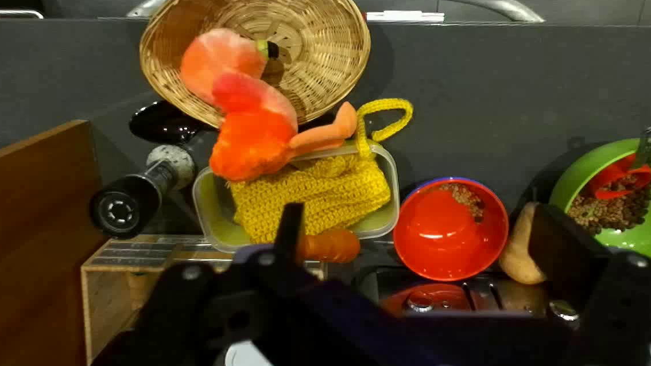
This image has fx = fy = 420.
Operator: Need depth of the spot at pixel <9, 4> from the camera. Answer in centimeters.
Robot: 116.3 cm
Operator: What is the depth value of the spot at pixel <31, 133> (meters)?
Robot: 0.550 m
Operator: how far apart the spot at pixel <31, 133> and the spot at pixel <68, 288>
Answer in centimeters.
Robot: 20.6 cm
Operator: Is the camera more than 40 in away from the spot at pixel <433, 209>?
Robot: no
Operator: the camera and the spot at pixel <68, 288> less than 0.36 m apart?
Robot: no
